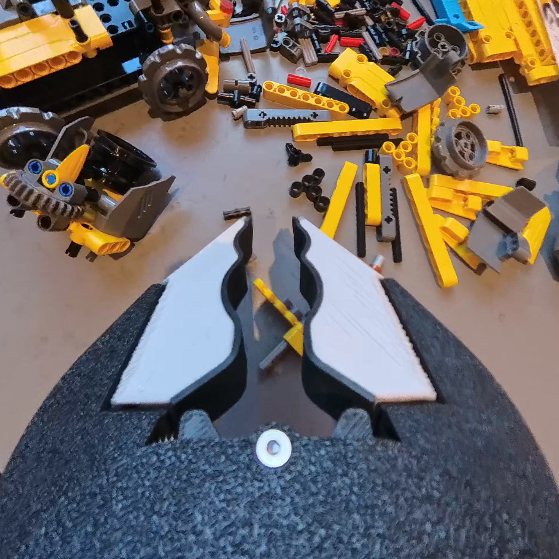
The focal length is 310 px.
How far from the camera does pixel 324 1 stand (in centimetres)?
19.2

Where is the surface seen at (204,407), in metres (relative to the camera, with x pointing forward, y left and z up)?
(0.070, 0.016, -0.027)

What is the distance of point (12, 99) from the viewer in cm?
14.4

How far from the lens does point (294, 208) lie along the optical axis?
0.181 metres

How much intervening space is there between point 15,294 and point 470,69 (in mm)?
321

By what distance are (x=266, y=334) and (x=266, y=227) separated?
0.200 ft

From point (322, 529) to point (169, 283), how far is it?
71 mm

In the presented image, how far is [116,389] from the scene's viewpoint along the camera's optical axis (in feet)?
0.219

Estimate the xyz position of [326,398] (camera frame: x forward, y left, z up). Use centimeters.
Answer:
(7.6, -1.1, -2.7)

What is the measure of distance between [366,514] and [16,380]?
0.176 meters

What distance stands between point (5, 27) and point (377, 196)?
20.7 cm

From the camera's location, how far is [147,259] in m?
0.168

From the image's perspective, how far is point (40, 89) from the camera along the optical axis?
0.147 meters

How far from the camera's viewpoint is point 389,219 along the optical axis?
0.181 metres

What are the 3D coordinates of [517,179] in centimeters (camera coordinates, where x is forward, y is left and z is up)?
(20.1, -16.0, 6.8)

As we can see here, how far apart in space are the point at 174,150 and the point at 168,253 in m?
0.064

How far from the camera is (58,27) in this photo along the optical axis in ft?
0.450

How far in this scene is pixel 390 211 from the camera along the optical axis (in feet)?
0.588
